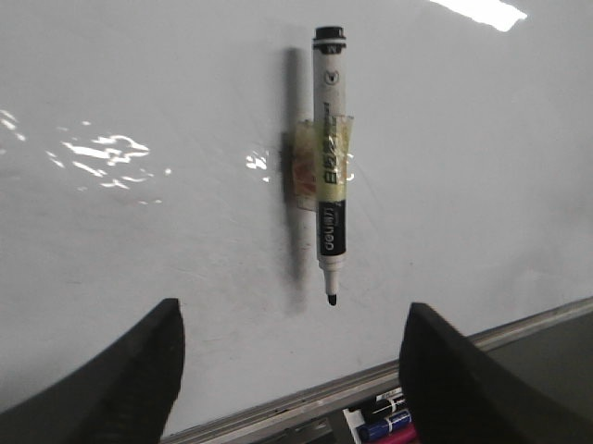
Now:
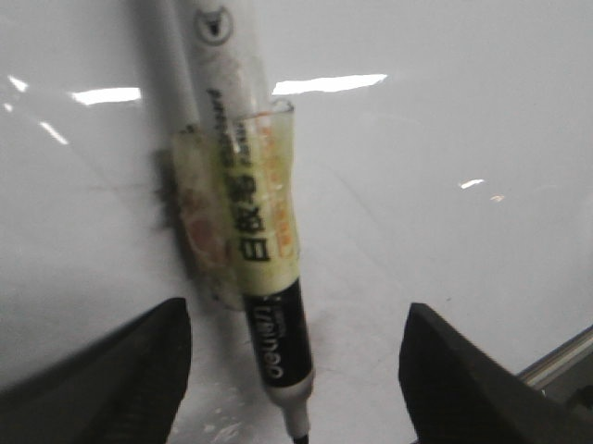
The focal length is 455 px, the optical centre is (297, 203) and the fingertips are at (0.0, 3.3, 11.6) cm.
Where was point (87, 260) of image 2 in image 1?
[245, 178]
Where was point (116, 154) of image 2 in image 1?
[267, 130]
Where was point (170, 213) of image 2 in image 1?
[282, 164]
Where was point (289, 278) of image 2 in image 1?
[344, 195]
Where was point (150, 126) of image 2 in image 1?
[283, 120]
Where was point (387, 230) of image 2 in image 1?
[381, 206]
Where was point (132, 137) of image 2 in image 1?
[275, 123]
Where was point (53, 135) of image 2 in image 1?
[246, 115]
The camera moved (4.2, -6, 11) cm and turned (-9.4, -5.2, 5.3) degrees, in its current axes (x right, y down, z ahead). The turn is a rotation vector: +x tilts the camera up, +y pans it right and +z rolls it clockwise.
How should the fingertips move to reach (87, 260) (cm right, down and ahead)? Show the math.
Match in image 1: (245, 178)
Lens distortion: small
With the camera's turn undone = (245, 178) rotated by (9.4, 5.2, -5.3) degrees = (280, 105)
Shift in x = 280 - 87 = 193 px
Pixels from centre = 280 - 297 = -17 px
Depth = (focal length · move right - pixels from centre · move ahead) / shift = (455 · 4.2 - (-17) · 11) / 193 = (1911 - (-187)) / 193 = 2098 / 193 = 10.9 cm
Right of the camera = (x - centre x) · depth / focal length = (87 - 297) · 10.9 / 455 = -5.0 cm
Down from the camera = (y - centre y) · depth / focal length = (260 - 203) · 10.9 / 455 = 1.4 cm
From the fingertips = (right, down, depth) - fingertips = (-5.0, 1.4, 10.9) - (0.0, 3.3, 11.6) = (-5.0, -1.9, -0.7) cm
Between the fingers? no
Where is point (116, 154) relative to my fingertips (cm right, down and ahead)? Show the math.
Match in image 1: (267, 130)
Lens distortion: small
With the camera's turn undone = (267, 130) rotated by (9.4, 5.2, -5.3) degrees = (298, 52)
Shift in x = 298 - 116 = 182 px
Pixels from centre = 298 - 297 = 1 px
Depth = (focal length · move right - pixels from centre · move ahead) / shift = (455 · 4.2 - 1 · 11) / 182 = (1911 - 11) / 182 = 1900 / 182 = 10.4 cm
Right of the camera = (x - centre x) · depth / focal length = (116 - 297) · 10.4 / 455 = -4.1 cm
Down from the camera = (y - centre y) · depth / focal length = (154 - 203) · 10.4 / 455 = -1.1 cm
From the fingertips = (right, down, depth) - fingertips = (-4.1, -1.1, 10.4) - (0.0, 3.3, 11.6) = (-4.1, -4.4, -1.2) cm
Between the fingers? no
